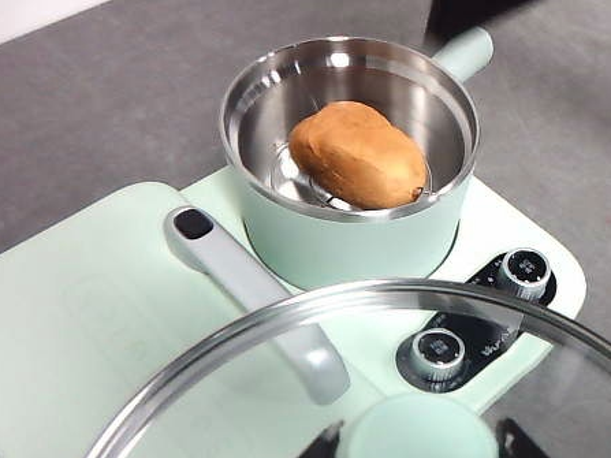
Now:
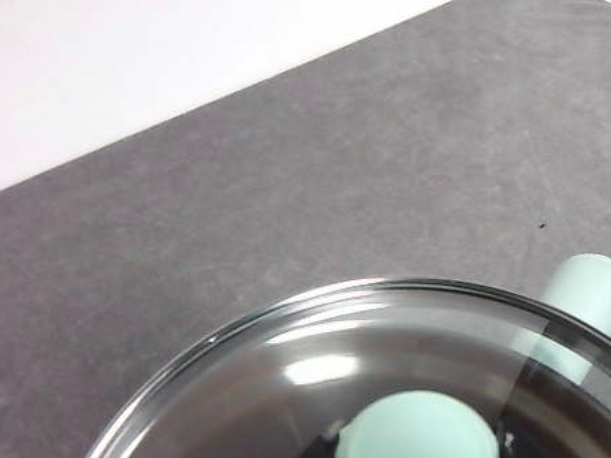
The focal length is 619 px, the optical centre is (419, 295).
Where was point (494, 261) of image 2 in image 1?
hidden
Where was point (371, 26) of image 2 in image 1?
out of view
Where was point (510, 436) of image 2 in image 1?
on the gripper
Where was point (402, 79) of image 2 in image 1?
out of view
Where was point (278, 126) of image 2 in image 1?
out of view
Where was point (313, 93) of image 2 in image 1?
out of view
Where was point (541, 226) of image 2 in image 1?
hidden
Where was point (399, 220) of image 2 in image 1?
[380, 32]
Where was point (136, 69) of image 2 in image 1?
out of view
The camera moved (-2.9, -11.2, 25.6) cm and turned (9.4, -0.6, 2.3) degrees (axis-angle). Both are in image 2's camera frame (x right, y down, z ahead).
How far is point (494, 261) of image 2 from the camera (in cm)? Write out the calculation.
Match in image 1: hidden, so can't triangulate
Estimated depth ≈ 41.5 cm
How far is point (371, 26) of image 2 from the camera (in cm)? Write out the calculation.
Match in image 1: out of view, so can't triangulate
Estimated depth ≈ 61.7 cm
